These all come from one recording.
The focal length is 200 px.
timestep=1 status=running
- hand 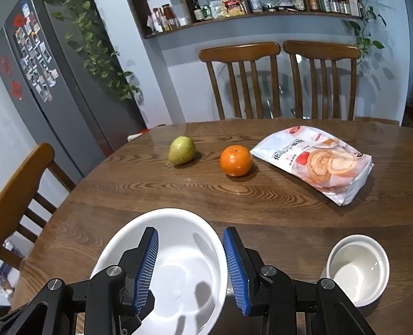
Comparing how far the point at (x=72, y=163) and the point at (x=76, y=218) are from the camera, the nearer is the point at (x=76, y=218).
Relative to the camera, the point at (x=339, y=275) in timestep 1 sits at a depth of 7.7 in.
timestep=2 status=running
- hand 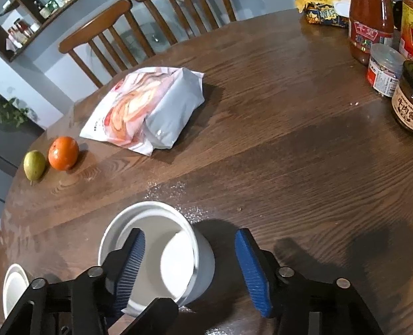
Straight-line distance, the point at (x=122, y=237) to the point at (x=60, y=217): 7.9 in.
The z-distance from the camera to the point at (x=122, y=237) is 5.8 in.
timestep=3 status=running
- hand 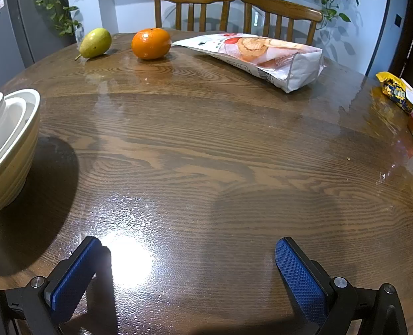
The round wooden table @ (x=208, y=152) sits 6.3 in from the camera.
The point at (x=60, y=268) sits 2.5 in from the camera.
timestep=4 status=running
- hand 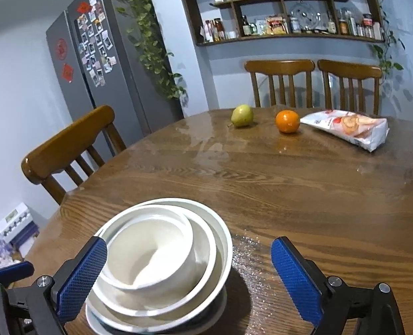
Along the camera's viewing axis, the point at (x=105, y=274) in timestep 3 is 3.7 in out.
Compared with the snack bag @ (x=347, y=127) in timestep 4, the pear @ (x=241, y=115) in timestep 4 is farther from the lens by 6.3 in.
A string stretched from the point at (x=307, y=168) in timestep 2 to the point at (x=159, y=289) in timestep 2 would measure 7.0 in.
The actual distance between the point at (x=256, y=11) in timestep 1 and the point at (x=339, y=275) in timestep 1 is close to 44.6 in.
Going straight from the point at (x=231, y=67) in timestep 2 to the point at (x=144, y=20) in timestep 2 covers 39.2 in.
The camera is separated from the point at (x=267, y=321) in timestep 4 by 5.6 in.
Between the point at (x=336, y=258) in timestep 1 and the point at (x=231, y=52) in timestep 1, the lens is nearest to the point at (x=336, y=258) in timestep 1.
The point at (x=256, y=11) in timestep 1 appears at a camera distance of 31.8 in.
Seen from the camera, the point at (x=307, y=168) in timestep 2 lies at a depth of 7.1 in.
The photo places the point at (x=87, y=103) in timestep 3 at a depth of 7.9 in.
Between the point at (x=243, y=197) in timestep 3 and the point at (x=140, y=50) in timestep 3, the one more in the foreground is the point at (x=243, y=197) in timestep 3.
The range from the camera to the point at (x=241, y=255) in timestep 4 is 8.4 in.
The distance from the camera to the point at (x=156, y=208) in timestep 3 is 4.9 in.
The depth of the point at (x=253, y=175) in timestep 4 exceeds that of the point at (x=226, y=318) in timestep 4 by 7.5 in.
